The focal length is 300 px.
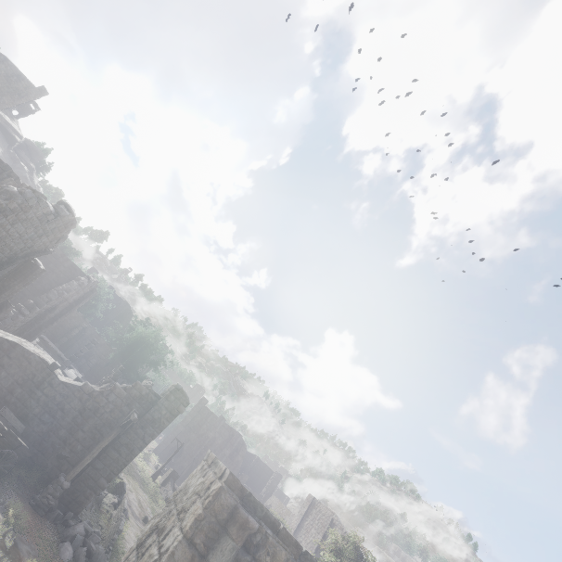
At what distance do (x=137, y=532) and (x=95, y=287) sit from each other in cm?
1783

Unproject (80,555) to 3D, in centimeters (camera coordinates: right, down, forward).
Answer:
(-801, 1092, 1176)

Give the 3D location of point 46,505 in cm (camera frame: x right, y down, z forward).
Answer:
(-966, 924, 1211)

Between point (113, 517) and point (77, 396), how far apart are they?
28.3ft

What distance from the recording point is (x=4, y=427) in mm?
11276

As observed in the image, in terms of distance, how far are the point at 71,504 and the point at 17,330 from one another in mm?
11254

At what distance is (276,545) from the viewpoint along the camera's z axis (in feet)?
24.4

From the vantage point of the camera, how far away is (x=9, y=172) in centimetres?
1546

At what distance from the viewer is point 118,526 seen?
15238 mm

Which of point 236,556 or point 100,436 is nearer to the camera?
point 236,556

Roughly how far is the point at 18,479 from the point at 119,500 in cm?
888

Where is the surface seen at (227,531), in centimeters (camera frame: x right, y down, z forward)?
(-127, 586, 698)

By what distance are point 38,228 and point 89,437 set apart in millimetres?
10525

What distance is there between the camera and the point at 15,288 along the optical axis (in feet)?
45.6

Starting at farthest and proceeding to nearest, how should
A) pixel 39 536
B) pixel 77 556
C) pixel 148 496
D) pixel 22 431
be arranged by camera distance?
pixel 148 496
pixel 22 431
pixel 77 556
pixel 39 536

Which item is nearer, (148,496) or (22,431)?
(22,431)

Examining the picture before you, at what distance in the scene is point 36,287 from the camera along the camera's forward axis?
22711 mm

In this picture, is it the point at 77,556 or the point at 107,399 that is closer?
the point at 77,556

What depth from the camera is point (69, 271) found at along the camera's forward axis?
24026 mm

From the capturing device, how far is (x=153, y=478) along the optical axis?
3518 cm

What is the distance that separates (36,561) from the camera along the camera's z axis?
941cm

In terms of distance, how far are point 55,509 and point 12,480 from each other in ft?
7.87

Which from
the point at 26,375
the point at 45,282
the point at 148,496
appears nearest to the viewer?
the point at 26,375
